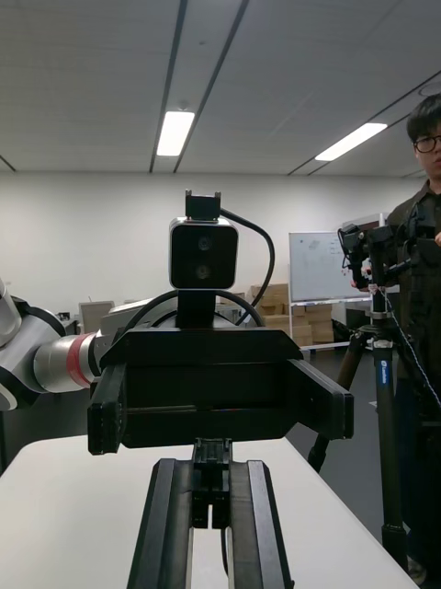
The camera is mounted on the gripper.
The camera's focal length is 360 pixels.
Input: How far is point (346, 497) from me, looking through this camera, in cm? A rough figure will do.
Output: It's about 198 centimetres away.
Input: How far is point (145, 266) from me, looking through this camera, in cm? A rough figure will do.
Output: It's about 548 centimetres away.
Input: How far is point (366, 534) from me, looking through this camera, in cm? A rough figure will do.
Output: It's about 63 centimetres away.
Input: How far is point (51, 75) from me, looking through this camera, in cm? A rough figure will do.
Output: It's about 316 centimetres away.
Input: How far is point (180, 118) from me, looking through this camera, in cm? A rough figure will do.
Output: It's about 409 centimetres away.
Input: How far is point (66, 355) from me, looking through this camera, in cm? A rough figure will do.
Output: It's about 43 centimetres away.
